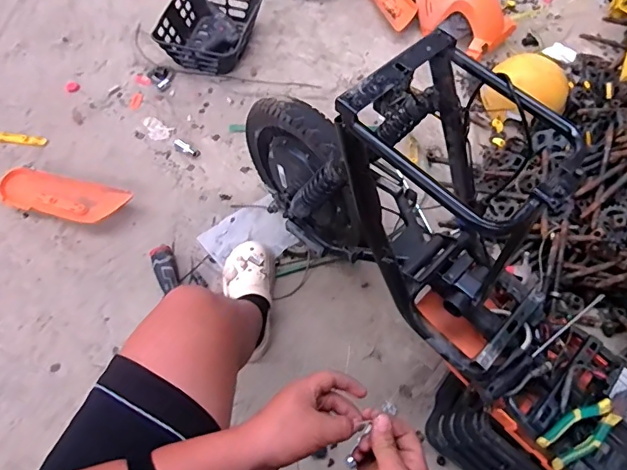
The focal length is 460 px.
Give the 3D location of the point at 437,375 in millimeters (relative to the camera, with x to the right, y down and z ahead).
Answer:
(297, 337, 1103)

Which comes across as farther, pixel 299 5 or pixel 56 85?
pixel 299 5

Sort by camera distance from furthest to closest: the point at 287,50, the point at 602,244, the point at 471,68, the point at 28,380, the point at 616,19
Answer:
the point at 616,19
the point at 287,50
the point at 602,244
the point at 28,380
the point at 471,68

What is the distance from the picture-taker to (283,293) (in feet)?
3.873

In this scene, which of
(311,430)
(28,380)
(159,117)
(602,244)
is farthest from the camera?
(159,117)

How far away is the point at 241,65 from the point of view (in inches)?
61.97

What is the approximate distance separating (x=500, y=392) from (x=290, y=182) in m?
0.597

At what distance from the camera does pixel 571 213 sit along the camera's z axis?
124.2 cm

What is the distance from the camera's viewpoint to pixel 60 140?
1372 mm

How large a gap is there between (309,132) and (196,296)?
414 millimetres

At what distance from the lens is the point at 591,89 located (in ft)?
4.809

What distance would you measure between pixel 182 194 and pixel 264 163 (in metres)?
0.344

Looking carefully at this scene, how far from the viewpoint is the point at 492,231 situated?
53.2 centimetres

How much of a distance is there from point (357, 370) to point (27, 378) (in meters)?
0.742

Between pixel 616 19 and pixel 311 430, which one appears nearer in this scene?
pixel 311 430

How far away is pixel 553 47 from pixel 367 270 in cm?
120.2

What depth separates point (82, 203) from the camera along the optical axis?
4.160ft

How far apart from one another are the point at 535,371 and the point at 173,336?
605 millimetres

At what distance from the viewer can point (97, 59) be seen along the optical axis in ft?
5.100

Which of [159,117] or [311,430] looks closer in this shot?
[311,430]

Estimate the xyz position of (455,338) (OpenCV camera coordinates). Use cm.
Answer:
(28.1, 20.5, 90.8)

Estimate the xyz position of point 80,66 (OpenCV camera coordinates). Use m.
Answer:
(-0.758, -0.552, 1.531)

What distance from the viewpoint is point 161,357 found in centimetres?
55.9
